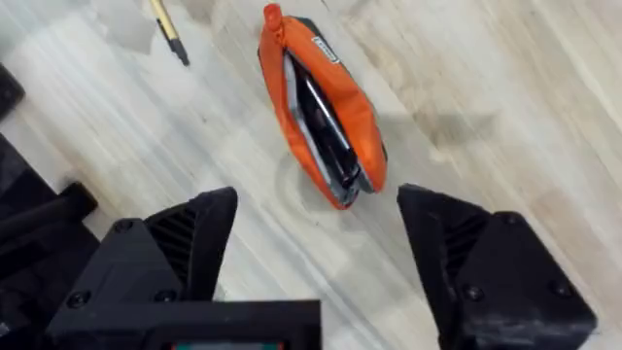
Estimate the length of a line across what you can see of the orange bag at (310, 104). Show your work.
True size: about 9.7 cm
Endpoints: (279, 121), (354, 81)
Size in the image = sqrt((354 - 279)^2 + (121 - 81)^2) = 85 px
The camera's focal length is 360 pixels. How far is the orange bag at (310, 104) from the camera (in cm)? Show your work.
Distance = focal length * true size / size in the image = 360 * 9.7 / 85 = 41.1 cm
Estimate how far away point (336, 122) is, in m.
0.411
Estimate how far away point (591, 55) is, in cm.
41.2
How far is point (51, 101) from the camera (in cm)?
48.0
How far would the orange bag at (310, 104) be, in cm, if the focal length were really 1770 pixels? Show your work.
Distance = focal length * true size / size in the image = 1770 * 9.7 / 85 = 202.0 cm
